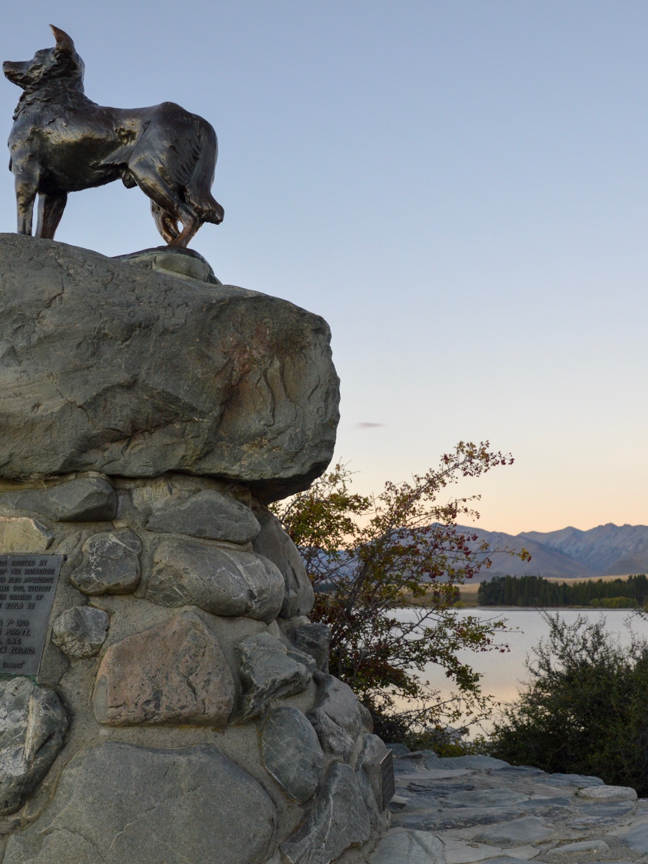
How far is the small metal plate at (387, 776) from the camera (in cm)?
444.1
